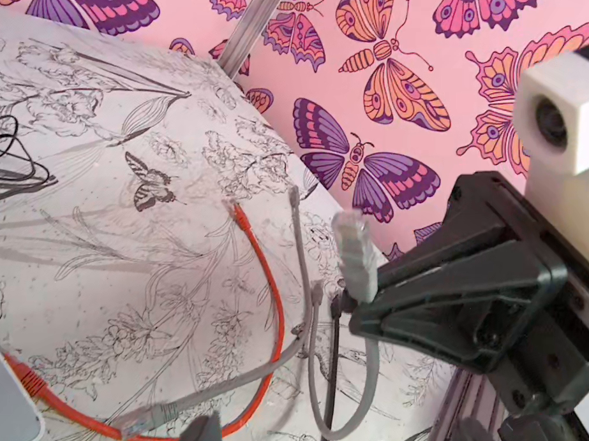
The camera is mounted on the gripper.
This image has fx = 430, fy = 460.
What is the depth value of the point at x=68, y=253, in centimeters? 39.0
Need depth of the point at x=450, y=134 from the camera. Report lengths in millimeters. 712
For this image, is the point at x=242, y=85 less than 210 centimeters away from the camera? Yes.
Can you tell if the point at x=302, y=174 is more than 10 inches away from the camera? Yes.
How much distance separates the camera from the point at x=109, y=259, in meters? 0.412
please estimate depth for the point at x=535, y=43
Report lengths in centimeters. 62.3
